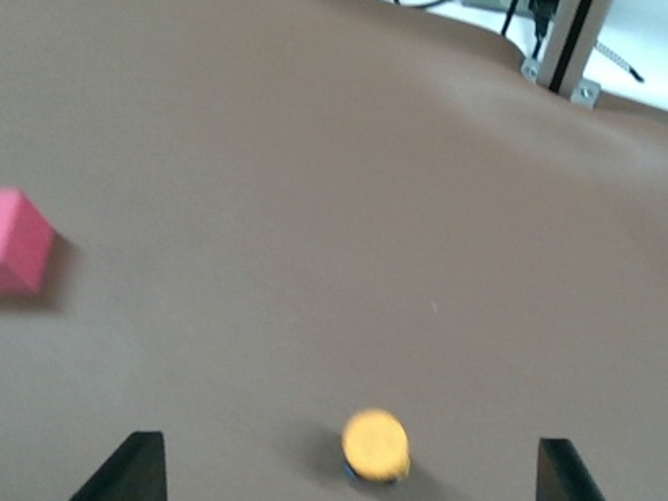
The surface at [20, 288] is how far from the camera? 0.512 m.
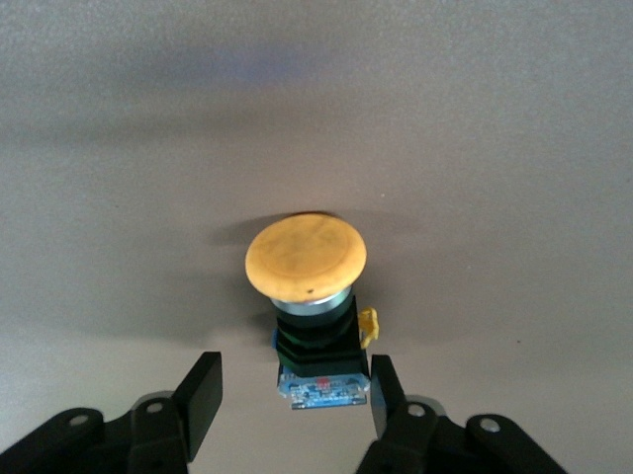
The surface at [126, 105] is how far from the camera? 0.113 m.
